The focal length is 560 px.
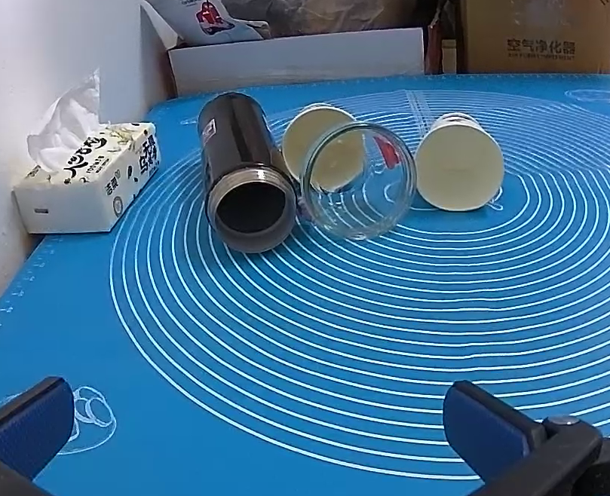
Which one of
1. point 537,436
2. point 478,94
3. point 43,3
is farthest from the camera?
point 478,94

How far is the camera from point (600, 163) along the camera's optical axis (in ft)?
1.615

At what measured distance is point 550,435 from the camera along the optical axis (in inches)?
3.73

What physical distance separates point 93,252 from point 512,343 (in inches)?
12.89

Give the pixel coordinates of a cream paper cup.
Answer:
(313, 133)

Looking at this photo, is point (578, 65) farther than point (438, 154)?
Yes

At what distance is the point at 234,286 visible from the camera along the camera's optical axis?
385 millimetres

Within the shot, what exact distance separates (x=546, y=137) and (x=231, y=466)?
1.536 feet

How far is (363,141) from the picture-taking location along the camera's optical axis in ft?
1.500

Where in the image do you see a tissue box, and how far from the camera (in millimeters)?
(89, 181), 443 millimeters

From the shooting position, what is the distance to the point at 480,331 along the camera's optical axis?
322 millimetres

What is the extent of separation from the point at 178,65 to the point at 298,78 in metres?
0.188

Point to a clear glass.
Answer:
[360,192]

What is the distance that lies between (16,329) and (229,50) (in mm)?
549

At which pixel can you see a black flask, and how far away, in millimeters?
(243,181), 382 millimeters

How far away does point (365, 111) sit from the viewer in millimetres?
653

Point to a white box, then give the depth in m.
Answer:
(300, 60), 0.770 m

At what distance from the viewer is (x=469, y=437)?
0.125 m

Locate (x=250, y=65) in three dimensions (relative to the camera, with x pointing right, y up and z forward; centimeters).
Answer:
(-7.6, 26.5, 78.4)

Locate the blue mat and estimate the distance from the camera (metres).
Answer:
(413, 332), 0.328 metres

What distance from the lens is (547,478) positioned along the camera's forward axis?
0.250 feet

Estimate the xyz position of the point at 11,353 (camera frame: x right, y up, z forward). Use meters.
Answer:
(-0.199, -0.072, 0.342)

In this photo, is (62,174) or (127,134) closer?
(62,174)
